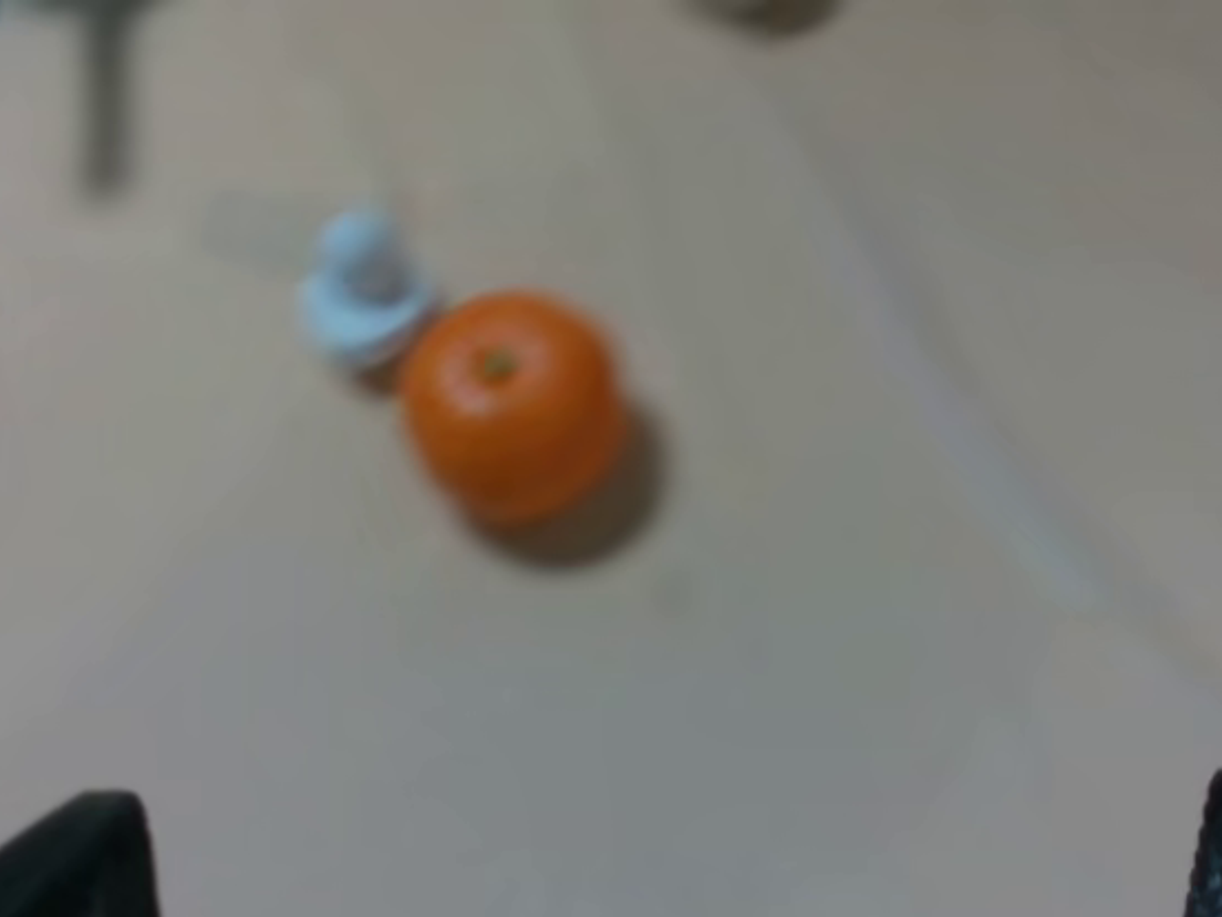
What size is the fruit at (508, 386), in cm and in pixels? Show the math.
Actual span ≈ 7.3 cm
Endpoints: (465, 306), (571, 503)
Span in pixels = √((571 - 465)² + (503 - 306)²) = 224 px
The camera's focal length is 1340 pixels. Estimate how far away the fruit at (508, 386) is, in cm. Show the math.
Distance = focal length · actual span / span in pixels = 1340 · 7.3 / 224 = 43.7 cm
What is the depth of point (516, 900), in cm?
42.4
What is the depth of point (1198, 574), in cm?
45.8
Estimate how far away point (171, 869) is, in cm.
43.0
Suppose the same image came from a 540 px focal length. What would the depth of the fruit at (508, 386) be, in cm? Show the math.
Distance = focal length · actual span / span in pixels = 540 · 7.3 / 224 = 17.6 cm
